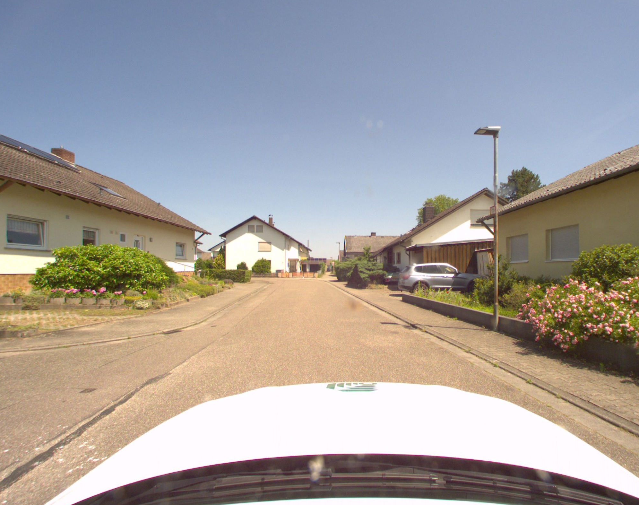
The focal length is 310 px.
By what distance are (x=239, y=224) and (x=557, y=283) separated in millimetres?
47152

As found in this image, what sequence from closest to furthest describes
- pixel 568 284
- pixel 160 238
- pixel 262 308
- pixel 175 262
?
1. pixel 568 284
2. pixel 262 308
3. pixel 160 238
4. pixel 175 262

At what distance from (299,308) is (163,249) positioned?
1293cm

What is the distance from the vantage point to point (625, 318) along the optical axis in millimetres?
4130

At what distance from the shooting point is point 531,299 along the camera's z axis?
21.1 feet

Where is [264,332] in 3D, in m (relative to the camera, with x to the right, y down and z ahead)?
(-1.25, 1.87, 7.36)

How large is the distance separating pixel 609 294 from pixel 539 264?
27.0ft

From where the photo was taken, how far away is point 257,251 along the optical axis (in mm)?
49888

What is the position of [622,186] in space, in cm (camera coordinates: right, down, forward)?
(859, -186, 811)

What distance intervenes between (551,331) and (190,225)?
76.3 feet

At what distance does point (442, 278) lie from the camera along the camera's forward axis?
1510 cm

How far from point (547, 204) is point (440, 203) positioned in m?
64.8

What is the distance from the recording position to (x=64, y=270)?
36.9ft

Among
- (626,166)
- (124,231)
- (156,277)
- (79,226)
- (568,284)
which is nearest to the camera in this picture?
(568,284)

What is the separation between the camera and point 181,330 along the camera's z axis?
8427 mm

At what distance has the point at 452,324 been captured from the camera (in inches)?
312

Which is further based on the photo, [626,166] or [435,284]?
[435,284]

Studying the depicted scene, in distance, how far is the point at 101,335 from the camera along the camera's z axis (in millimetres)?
7627

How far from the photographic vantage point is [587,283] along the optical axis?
5662 mm

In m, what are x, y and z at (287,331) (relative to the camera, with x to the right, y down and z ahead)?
(-0.73, 1.87, 7.50)

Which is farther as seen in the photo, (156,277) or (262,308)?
(156,277)

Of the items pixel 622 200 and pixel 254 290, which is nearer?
pixel 622 200

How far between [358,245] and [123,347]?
47617 mm
